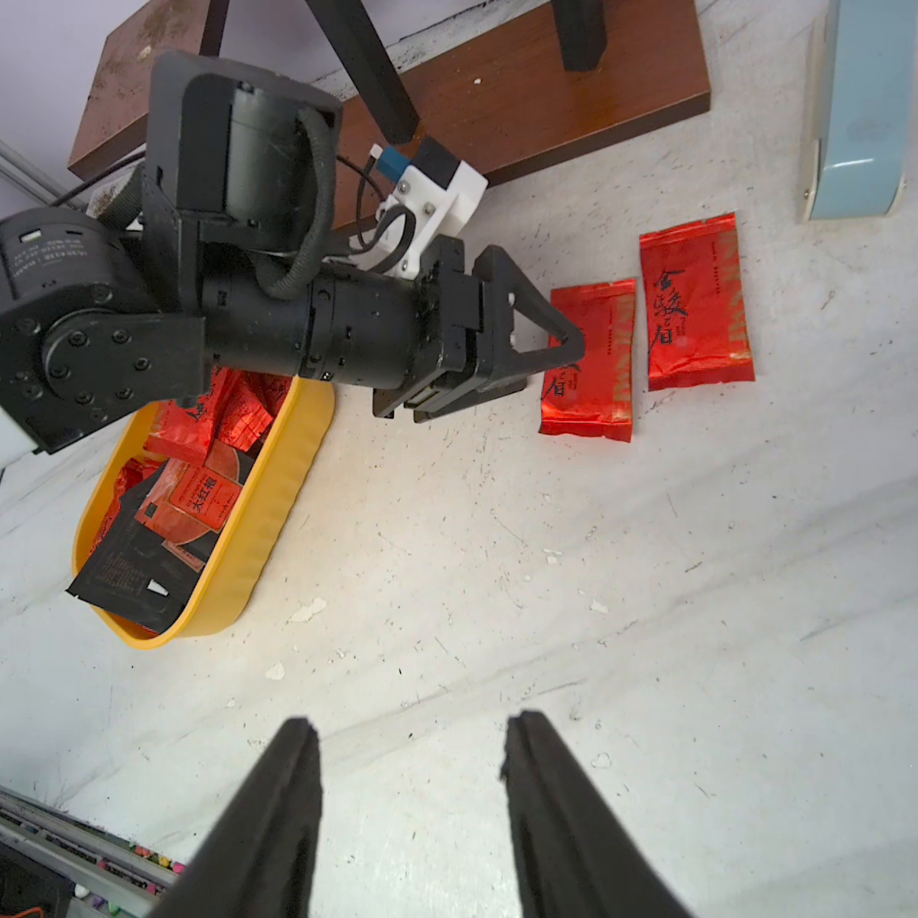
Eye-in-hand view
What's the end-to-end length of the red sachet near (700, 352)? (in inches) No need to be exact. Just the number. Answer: 4
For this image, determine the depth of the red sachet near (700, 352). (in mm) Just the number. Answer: 301
